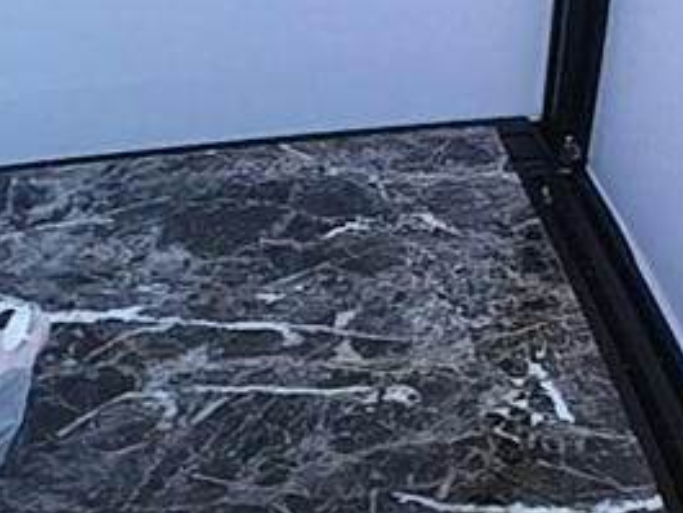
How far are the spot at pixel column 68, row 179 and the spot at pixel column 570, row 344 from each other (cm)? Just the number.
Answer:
32.3
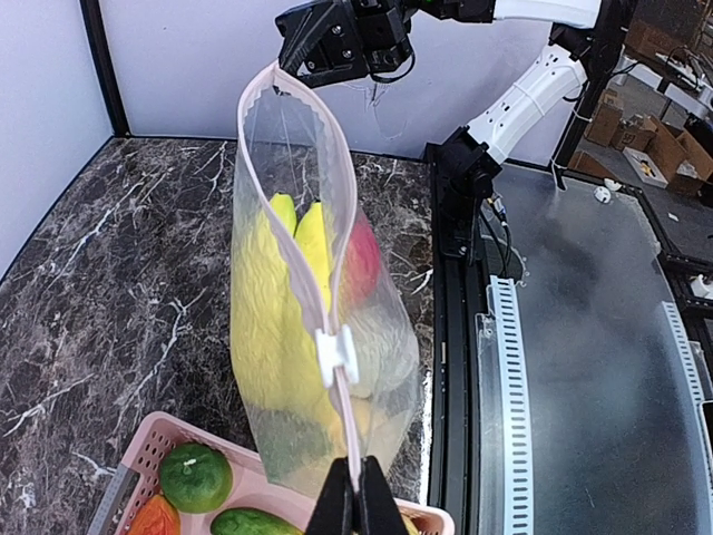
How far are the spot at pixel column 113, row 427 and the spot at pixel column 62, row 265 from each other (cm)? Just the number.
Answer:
29.8
